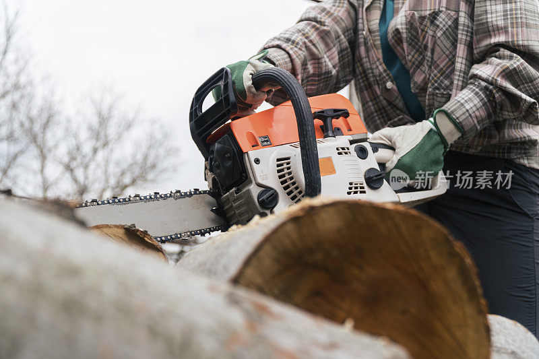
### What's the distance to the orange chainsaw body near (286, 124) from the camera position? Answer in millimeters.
The camera is separated from the orange chainsaw body near (286, 124) by 758 millimeters.

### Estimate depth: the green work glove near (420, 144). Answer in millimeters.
Measured from the camera, the green work glove near (420, 144) is 822 millimeters away.

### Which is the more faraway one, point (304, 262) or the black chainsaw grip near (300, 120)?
Of point (304, 262) and the black chainsaw grip near (300, 120), the more distant from the viewpoint is the black chainsaw grip near (300, 120).

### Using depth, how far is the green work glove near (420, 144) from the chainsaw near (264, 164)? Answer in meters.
The chainsaw near (264, 164) lies at a distance from the green work glove near (420, 144) of about 0.238 meters.

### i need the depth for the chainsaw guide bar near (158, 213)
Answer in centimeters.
The estimated depth of the chainsaw guide bar near (158, 213) from the camera is 72.9 centimeters.

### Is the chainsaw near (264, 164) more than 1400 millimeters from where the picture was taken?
Nope

